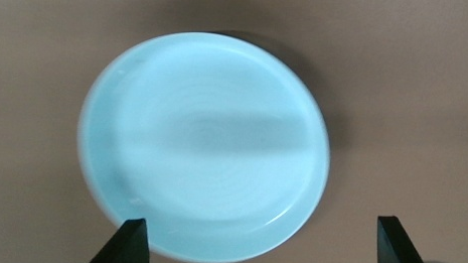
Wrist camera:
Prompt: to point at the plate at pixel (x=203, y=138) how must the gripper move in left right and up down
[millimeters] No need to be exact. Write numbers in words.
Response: Left fifty-one millimetres, then up three millimetres.

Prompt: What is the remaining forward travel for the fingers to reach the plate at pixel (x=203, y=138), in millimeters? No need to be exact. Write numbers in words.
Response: One hundred twenty-eight millimetres.

